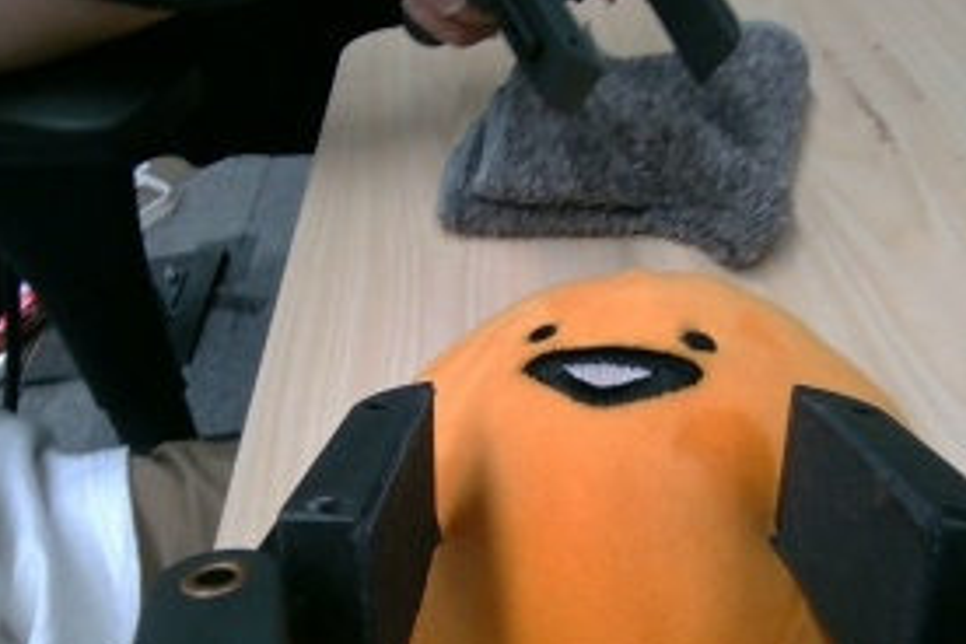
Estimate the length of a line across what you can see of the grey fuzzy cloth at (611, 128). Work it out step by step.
Real size ≈ 13.1 cm
Edge pixels: (483, 112), (795, 151)
Apparent size = √((795 − 483)² + (151 − 112)²) = 314 px
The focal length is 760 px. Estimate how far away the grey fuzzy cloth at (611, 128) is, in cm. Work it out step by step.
Distance = focal length × real size / apparent size = 760 × 13.1 / 314 = 31.7 cm
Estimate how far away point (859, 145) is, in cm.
32.7
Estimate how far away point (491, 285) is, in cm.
29.8
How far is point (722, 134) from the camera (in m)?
0.28
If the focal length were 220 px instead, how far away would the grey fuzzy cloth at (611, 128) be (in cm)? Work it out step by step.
Distance = focal length × real size / apparent size = 220 × 13.1 / 314 = 9.2 cm
